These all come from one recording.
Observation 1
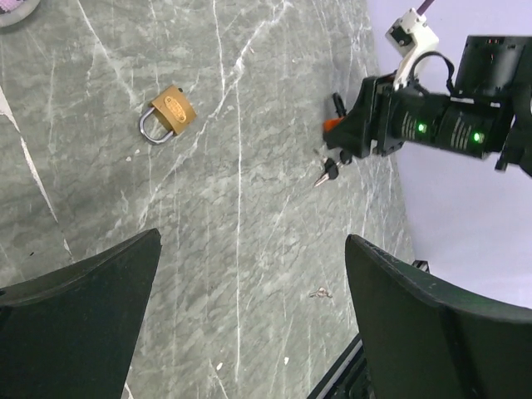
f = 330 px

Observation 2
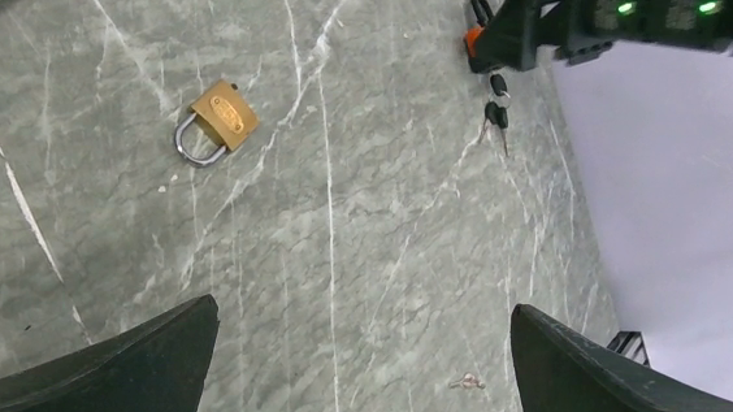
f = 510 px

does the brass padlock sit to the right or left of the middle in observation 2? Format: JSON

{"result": "left"}

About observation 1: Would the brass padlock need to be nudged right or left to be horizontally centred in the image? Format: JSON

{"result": "right"}

